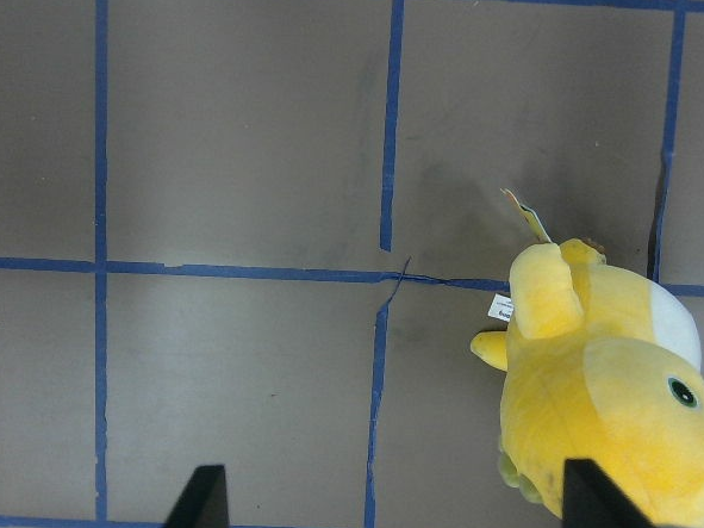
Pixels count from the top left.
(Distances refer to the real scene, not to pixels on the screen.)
From pixel 608,286, how far is pixel 36,196?
It comes to 0.445 m.
What's farther from the viewpoint: pixel 298,205 or pixel 608,286?
Pixel 298,205 lies farther out.
Say the depth of pixel 154,445.
It's roughly 0.478 m from the lens.
dist pixel 73,377 to pixel 522,67?
Roughly 0.459 m in a straight line.
How far does pixel 486,452 lie from the point of view of this shot?
It's roughly 0.482 m from the lens.
Looking at this photo, what's the depth of pixel 522,67?
The camera is 0.455 m from pixel 522,67.
